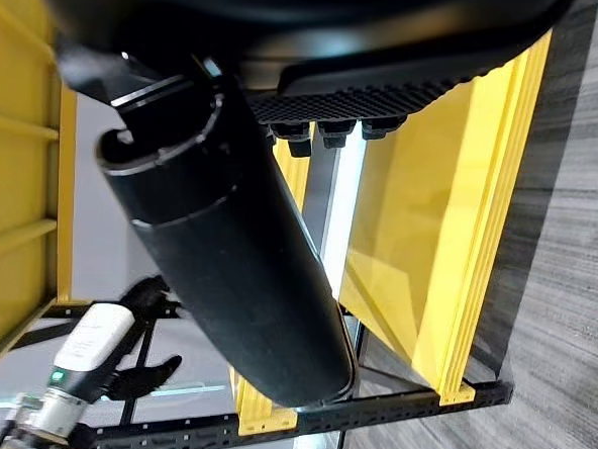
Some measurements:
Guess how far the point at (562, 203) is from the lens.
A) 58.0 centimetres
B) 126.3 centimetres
A)

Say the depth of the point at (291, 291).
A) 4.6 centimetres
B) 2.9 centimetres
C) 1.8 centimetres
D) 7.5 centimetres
D)

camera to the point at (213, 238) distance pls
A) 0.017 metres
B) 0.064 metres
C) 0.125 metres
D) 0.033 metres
B)

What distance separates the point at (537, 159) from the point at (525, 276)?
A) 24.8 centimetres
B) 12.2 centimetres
A)

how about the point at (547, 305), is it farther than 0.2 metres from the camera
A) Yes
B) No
A)

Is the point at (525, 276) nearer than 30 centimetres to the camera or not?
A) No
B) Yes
A)

